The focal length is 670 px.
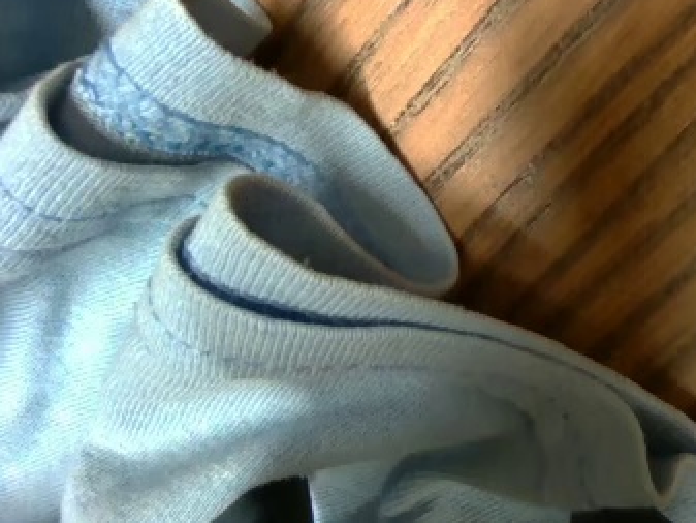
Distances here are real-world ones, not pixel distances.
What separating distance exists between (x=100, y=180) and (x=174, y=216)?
0.01m

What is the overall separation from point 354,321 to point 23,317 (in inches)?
2.01

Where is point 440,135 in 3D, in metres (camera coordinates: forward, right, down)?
(0.085, 0.012, -0.016)

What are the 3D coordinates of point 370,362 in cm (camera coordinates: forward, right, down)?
(8.4, 0.3, 1.3)

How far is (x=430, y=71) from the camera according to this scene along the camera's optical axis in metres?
0.08

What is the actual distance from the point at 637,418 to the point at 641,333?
1.1cm

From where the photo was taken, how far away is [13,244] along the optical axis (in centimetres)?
8.8

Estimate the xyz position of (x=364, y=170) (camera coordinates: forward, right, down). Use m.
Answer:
(0.086, 0.002, -0.012)

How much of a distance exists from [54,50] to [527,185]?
0.07 meters

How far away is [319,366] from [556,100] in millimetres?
44

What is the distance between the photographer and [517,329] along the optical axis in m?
0.08

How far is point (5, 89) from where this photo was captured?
9.5cm

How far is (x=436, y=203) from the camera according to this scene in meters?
0.09

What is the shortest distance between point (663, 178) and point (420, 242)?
32 mm

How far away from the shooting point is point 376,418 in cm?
8.7

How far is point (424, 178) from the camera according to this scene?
87 mm

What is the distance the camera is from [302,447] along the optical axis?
0.09 metres

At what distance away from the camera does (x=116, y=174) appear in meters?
0.08
